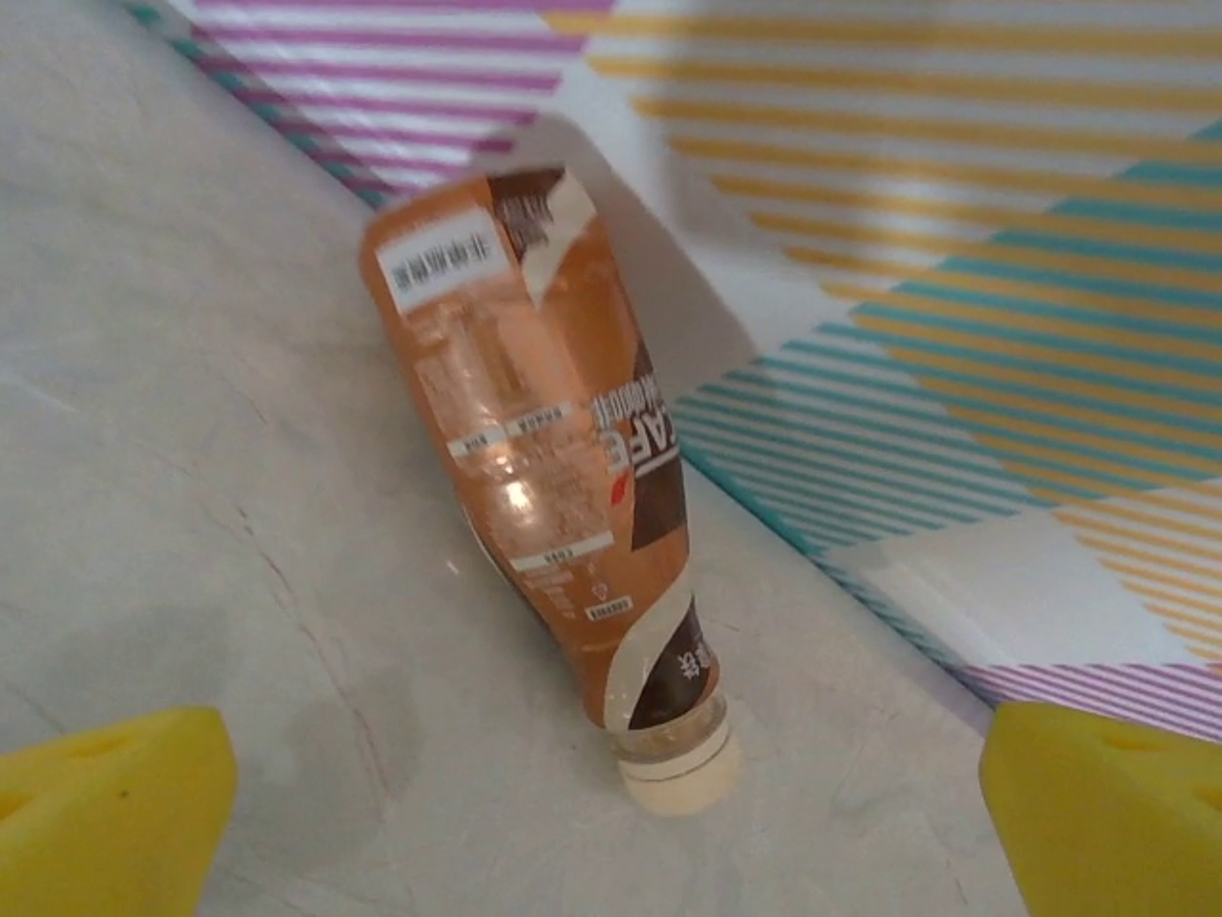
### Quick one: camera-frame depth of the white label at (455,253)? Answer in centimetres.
15.6 centimetres

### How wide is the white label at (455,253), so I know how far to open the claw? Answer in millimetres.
14 millimetres

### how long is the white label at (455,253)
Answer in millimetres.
26 millimetres

